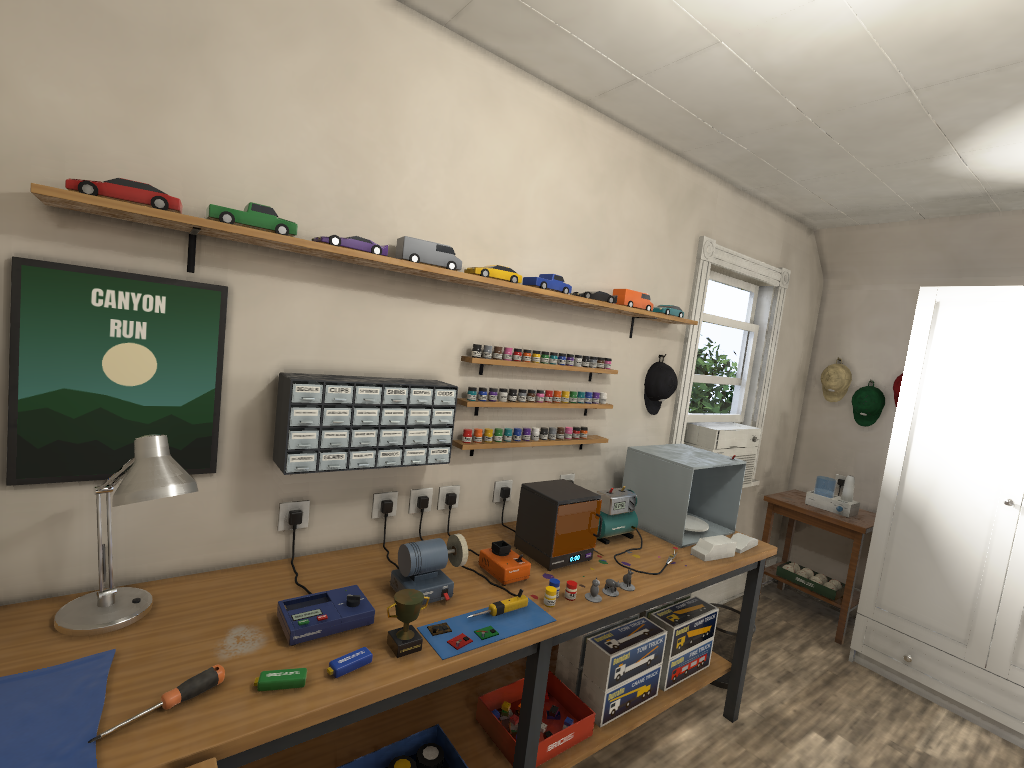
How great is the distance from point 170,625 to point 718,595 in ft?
9.65

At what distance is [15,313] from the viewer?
1020 millimetres

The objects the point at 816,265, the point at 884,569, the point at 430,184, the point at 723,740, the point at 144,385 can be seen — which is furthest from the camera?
the point at 816,265

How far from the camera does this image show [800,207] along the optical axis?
8.952 feet

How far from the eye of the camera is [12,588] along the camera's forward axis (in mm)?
1090

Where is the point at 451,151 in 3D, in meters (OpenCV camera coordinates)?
(-0.194, -0.747, 1.564)

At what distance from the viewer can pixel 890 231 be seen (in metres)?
2.83

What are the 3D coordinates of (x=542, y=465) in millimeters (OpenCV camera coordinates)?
(125, 335, 2002)

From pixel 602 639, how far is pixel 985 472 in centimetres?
196.5

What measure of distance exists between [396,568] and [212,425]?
64.8 cm

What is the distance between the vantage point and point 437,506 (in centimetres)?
172.1

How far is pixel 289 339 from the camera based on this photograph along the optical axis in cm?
135.7

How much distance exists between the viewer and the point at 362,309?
57.75 inches

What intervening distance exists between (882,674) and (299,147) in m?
3.50

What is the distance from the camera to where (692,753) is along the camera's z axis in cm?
187.7

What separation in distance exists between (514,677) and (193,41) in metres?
2.19

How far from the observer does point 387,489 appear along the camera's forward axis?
1.60m

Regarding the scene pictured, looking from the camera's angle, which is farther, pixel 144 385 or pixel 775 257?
pixel 775 257

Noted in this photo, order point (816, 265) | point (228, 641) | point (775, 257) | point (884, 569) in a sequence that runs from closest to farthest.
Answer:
point (228, 641) < point (884, 569) < point (775, 257) < point (816, 265)

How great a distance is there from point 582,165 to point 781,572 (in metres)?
2.79

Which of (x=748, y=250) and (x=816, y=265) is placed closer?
(x=748, y=250)

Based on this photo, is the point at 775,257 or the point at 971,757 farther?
the point at 775,257

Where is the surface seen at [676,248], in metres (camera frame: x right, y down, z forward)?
(0.783, -0.645, 2.317)
